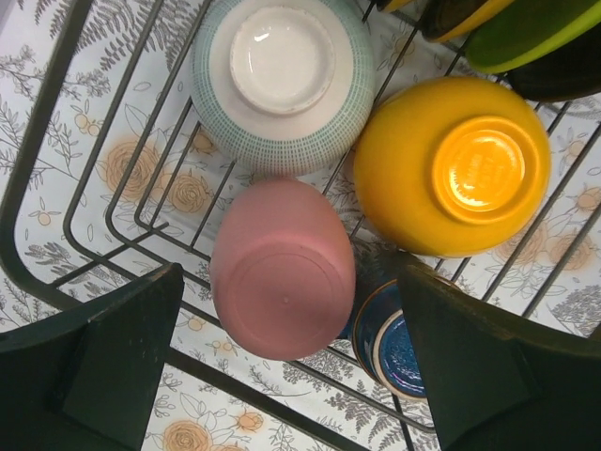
Query: From the tips of the fingers, how far is it to the pink cup? (in cm) Leave out the unit.
Result: 1.6
Query: Tell me which way, left or right, the TCP should go for the green plate at (529, 28).
Result: right
Query: How far ahead of your fingertips is the green plate at (529, 28), counting only the way the gripper faces? (in cm) Leave out the unit.
Result: 8.8
Query: What's the approach-axis offset to the white bowl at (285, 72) from the fingertips? (in cm) Leave out the unit.
Result: 8.1
Query: How far do I shift left or right to line up with the white bowl? (in cm) Leave out the unit. Positive means right.
Result: -0.3
